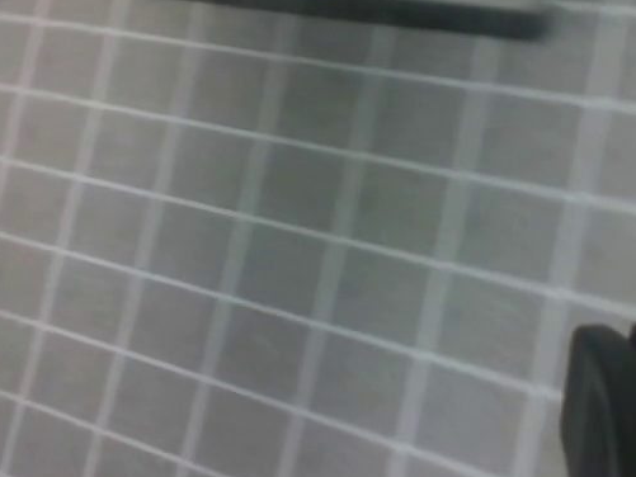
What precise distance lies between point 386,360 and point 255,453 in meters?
0.07

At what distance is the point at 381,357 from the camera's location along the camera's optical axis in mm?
331

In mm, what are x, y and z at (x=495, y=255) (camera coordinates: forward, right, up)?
(320, 74, -7)

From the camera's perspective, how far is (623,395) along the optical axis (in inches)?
3.11

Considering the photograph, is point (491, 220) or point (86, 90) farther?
point (86, 90)

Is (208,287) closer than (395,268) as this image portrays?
No

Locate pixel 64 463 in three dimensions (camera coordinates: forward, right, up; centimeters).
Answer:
(37.8, -12.3, -11.0)

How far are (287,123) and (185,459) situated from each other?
0.536 feet

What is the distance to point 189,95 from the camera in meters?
0.38

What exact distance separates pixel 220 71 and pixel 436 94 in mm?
109

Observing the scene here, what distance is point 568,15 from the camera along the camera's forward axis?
32.3 cm

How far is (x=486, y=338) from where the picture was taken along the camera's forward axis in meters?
0.32

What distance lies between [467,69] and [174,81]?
0.480 ft

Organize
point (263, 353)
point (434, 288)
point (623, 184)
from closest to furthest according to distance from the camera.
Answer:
point (623, 184), point (434, 288), point (263, 353)

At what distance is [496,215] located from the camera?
322 millimetres

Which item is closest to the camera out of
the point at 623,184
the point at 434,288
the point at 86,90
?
the point at 623,184

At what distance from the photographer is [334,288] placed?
342 millimetres

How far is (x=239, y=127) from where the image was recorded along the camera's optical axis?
370 mm

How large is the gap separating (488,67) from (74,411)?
0.26 meters

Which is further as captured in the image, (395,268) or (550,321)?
(395,268)

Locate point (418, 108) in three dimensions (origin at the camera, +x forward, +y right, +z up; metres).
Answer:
(0.341, 0.045, 0.058)

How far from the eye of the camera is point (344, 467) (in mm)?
330

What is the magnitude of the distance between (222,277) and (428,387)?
0.11m
